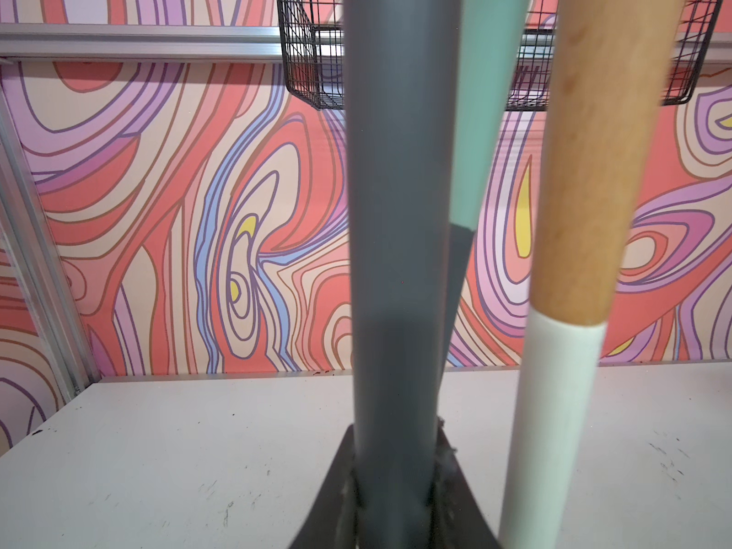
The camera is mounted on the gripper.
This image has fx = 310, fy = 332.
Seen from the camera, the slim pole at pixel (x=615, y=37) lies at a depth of 45 mm.
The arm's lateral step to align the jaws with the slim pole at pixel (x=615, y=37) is 33 mm to the right.
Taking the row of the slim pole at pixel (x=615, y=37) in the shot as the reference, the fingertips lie below it.
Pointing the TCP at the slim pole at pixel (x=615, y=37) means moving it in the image up.
